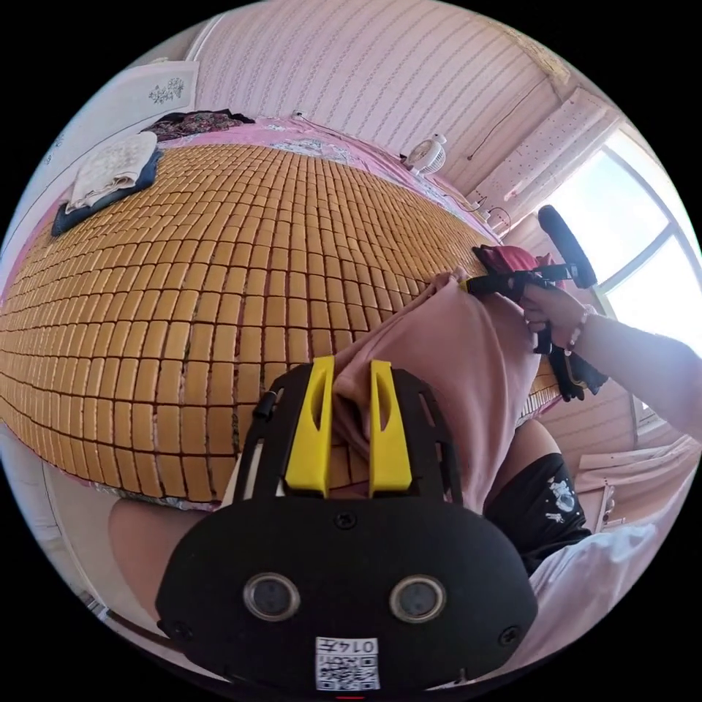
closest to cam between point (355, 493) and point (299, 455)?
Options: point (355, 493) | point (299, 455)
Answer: point (299, 455)
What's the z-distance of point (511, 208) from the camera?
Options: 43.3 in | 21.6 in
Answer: 43.3 in
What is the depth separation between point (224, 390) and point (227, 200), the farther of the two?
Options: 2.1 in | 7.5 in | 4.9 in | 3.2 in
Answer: 3.2 in
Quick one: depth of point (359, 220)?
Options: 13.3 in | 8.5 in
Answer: 13.3 in
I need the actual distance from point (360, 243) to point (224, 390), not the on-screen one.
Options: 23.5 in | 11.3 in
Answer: 11.3 in
